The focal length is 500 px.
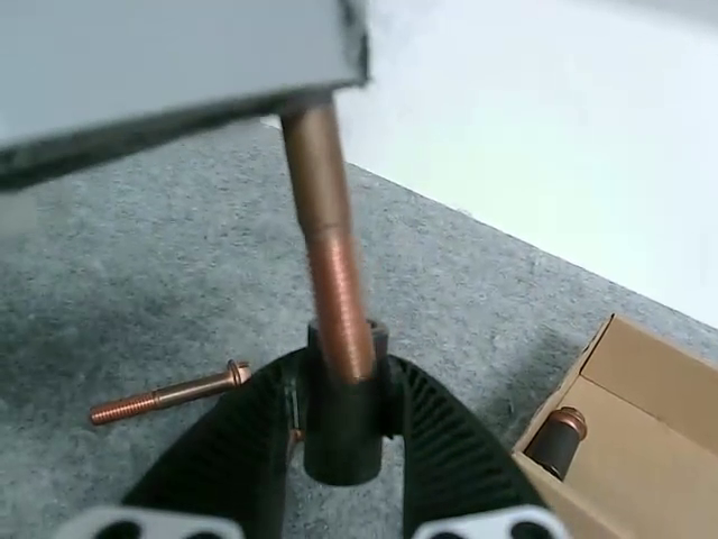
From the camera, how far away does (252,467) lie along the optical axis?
8.5 centimetres

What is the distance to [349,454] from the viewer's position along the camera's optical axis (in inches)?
4.55

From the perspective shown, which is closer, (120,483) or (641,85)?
(120,483)

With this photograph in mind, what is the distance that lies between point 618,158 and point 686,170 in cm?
4.9

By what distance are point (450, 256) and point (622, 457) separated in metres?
0.199

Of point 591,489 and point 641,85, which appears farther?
point 641,85

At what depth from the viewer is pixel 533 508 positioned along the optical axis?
7.8cm

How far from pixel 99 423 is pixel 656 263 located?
0.417 meters

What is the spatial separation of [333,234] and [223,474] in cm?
4.4

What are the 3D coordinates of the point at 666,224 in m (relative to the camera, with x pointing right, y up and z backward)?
(0.238, 0.037, -0.410)

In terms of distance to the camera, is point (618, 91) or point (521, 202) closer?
point (618, 91)

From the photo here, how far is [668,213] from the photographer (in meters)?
0.407

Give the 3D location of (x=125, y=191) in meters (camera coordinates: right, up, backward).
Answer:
(-0.196, 0.062, -0.403)

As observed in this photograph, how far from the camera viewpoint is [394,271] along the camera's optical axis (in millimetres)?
388

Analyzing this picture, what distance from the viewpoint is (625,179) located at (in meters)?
0.414

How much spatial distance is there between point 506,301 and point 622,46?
0.210 metres

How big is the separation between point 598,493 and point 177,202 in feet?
1.146

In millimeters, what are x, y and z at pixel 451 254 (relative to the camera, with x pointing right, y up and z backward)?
(67, 13, -427)

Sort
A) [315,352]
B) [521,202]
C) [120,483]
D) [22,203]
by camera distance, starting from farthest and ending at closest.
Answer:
[521,202]
[22,203]
[120,483]
[315,352]

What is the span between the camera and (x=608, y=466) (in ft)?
0.886

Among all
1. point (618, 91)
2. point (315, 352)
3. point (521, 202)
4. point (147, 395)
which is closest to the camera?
point (315, 352)

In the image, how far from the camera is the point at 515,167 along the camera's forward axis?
456mm

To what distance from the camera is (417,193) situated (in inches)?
20.26
